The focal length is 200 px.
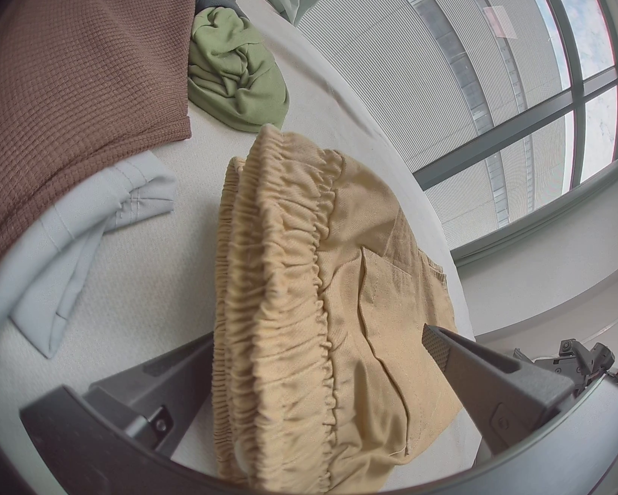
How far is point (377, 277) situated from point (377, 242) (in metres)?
0.024

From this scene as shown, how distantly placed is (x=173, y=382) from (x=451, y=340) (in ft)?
0.340

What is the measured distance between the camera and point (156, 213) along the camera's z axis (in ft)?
0.229

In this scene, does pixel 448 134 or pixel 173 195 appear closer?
pixel 173 195

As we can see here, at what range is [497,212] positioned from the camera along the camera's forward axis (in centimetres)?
126.6

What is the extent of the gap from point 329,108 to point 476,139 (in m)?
1.395

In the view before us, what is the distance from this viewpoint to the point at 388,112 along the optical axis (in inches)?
36.37

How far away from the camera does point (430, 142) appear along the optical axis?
1.041 meters

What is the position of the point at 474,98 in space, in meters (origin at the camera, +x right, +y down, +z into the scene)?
(0.996, -0.906, 0.726)

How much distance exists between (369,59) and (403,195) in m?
0.868

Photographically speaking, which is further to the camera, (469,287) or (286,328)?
(469,287)

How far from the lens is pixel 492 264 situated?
1418mm

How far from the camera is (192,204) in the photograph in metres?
0.085

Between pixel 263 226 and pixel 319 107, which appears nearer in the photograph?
pixel 263 226

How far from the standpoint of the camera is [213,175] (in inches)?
3.88

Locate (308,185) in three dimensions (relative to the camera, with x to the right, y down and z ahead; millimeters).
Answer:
(0, -21, 64)

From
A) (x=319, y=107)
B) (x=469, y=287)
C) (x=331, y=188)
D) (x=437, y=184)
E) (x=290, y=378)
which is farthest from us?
(x=469, y=287)

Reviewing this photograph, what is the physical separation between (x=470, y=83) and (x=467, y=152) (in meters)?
0.466

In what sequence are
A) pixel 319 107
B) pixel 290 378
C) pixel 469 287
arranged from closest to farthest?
pixel 290 378
pixel 319 107
pixel 469 287

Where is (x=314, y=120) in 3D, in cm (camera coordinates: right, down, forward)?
(0.5, -16.3, 22.0)

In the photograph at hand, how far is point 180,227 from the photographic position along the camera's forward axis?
7.8 cm

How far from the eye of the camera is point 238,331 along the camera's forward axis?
47mm

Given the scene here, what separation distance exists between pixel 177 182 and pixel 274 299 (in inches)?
3.07
